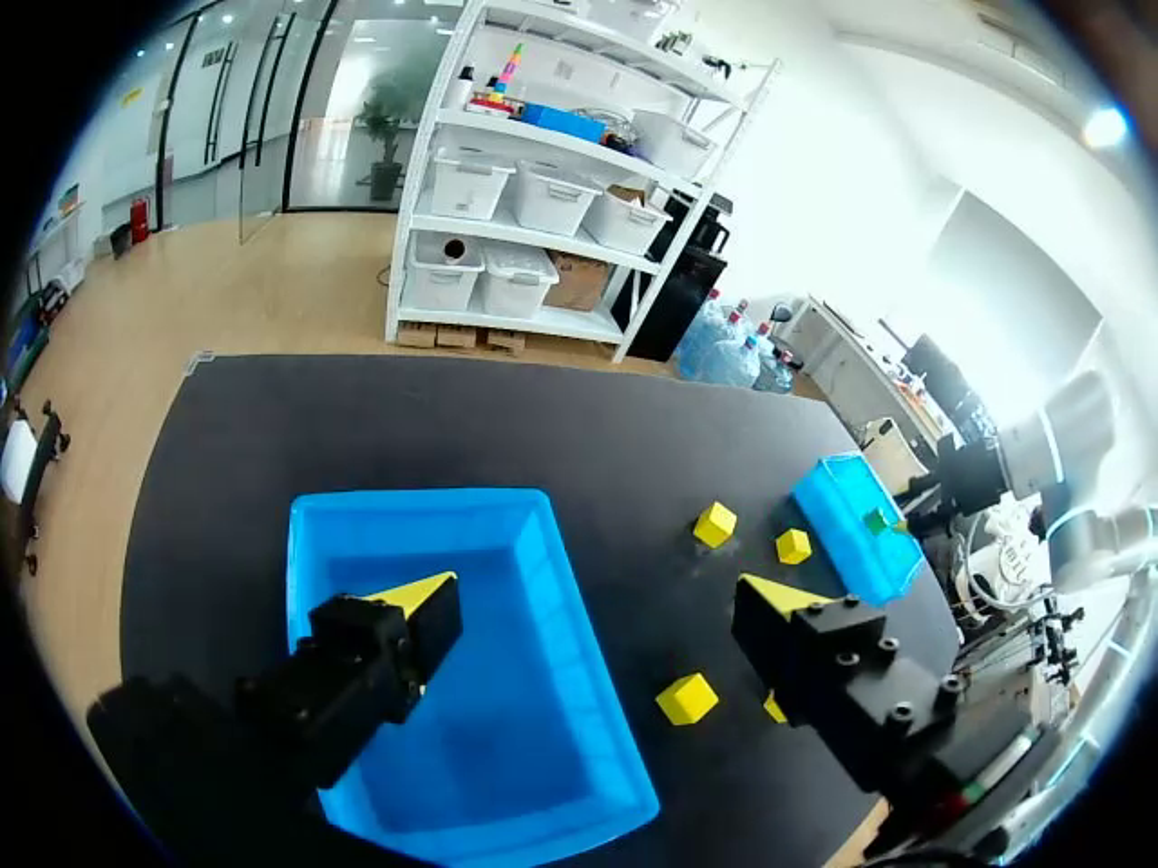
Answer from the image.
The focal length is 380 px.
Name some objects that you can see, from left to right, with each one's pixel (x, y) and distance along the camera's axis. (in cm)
- cardboard box: [413, 335], 144.5 cm
- white plastic storage bin: [435, 281], 131.7 cm
- cardboard box: [458, 337], 155.0 cm
- white plastic storage bin: [469, 183], 106.3 cm
- white metal shelf: [502, 226], 122.1 cm
- cardboard box: [512, 342], 164.4 cm
- white plastic storage bin: [516, 281], 142.7 cm
- white plastic storage bin: [552, 199], 122.0 cm
- cardboard box: [583, 279], 166.2 cm
- white metal shelf: [597, 324], 181.6 cm
- white plastic storage bin: [630, 226], 139.6 cm
- white metal shelf: [666, 179], 123.1 cm
- white plastic storage bin: [668, 143], 111.2 cm
- yellow cube: [688, 698], 22.8 cm
- yellow cube: [715, 525], 36.0 cm
- yellow cube: [793, 547], 38.5 cm
- large blue plastic tray: [836, 496], 42.9 cm

